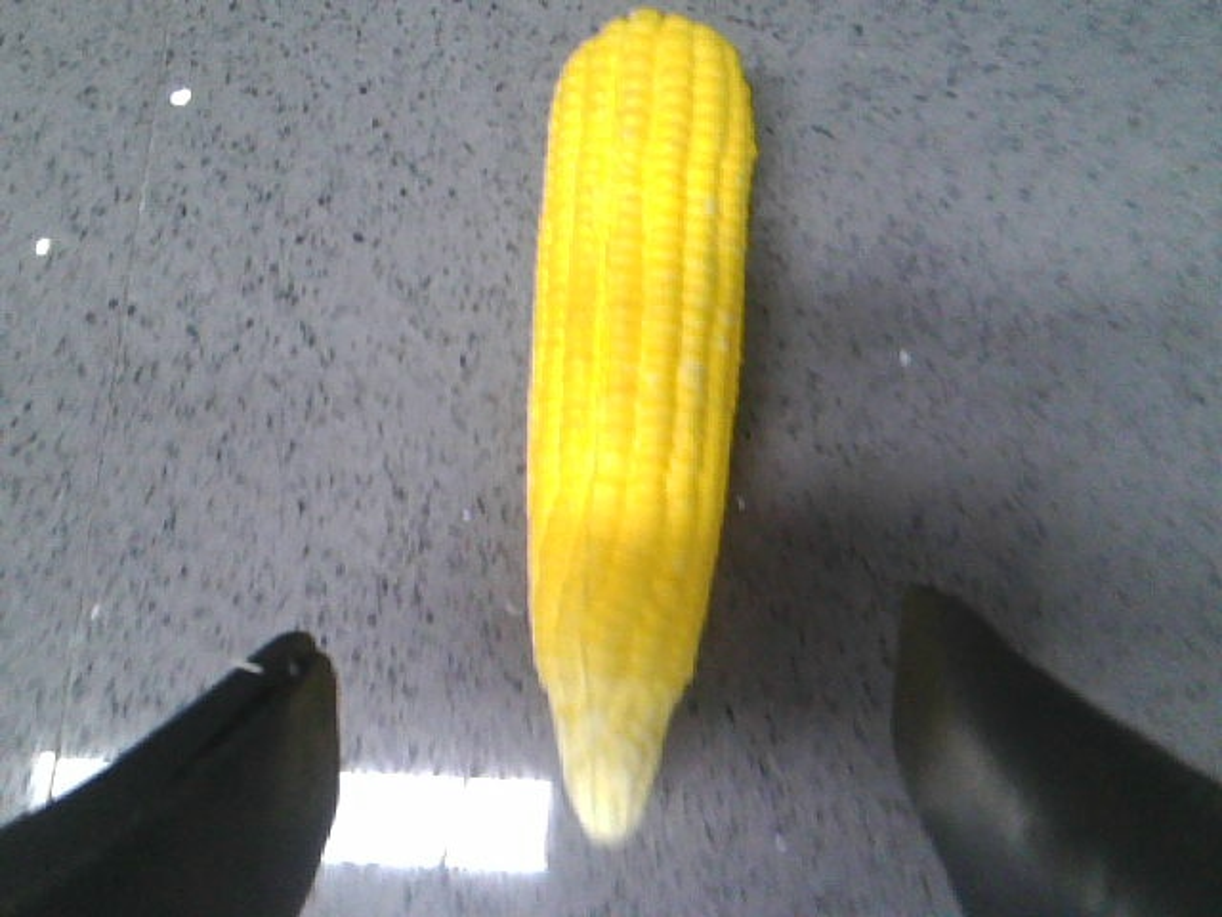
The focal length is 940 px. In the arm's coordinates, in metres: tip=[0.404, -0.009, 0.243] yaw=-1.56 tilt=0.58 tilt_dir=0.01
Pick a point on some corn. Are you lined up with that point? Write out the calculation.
Corn: pixel (638, 381)
Where the gripper would land: (626, 676)
Error right in the picture ≈ 0.005 m
Error up in the picture ≈ 0.063 m
Picture right, in the arm's axes = (cos(yaw), sin(yaw)) = (cos(-1.56), sin(-1.56)) = (0.011, -1.000)
Picture up, in the arm's axes = (-sin(yaw), cos(yaw)) = (1.000, 0.011)
Move = error right × picture right + error up × picture up = 0.005 × (0.011, -1.000) + 0.063 × (1.000, 0.011) = (0.063, -0.004) m
Goal = tip + move = (0.404, -0.009) + (0.063, -0.004) = (0.467, -0.013) m
Length of the move = √(0.063² + (-0.004)²) = 0.063 m
Lined up (within 0.02 m)? 0.063 ≥ 0.02, so no
